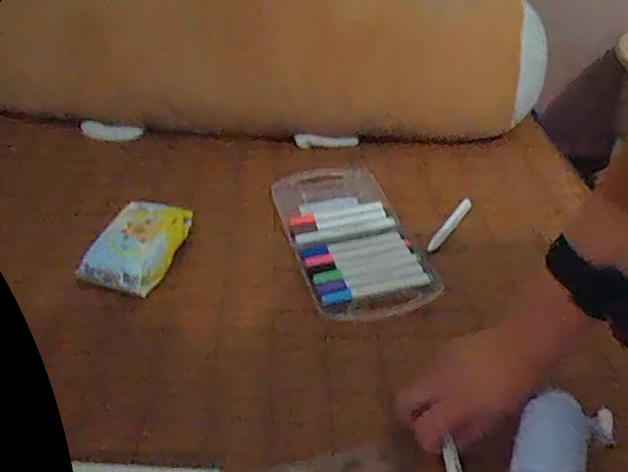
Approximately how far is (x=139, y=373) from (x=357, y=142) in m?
0.466

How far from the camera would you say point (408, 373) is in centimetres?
44.0

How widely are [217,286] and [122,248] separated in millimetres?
110

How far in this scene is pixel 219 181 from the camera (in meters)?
0.665

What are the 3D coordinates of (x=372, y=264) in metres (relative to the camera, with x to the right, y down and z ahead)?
(0.068, 0.032, 0.571)

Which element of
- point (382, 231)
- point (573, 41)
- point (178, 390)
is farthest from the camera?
point (573, 41)

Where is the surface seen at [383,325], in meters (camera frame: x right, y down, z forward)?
(0.070, 0.091, 0.504)

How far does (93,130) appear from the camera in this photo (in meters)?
0.787

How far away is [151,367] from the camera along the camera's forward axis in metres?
0.467

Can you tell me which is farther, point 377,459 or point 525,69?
point 525,69

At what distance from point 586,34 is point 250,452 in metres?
1.088

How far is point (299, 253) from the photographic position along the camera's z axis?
1.899ft

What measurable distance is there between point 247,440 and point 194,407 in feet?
0.194

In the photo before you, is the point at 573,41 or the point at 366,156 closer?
the point at 366,156

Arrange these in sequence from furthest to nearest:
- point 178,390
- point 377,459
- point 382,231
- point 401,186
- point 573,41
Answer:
point 573,41
point 401,186
point 382,231
point 178,390
point 377,459

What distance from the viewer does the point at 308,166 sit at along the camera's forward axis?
2.303 feet

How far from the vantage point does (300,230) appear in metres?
0.610

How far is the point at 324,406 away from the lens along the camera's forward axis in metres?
0.444

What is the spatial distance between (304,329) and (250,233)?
16.0cm

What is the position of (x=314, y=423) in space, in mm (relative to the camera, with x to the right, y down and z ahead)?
(1, 163, 432)

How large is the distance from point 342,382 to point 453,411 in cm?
10.6

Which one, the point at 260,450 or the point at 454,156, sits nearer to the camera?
the point at 260,450

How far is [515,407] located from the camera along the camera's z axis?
0.395 metres
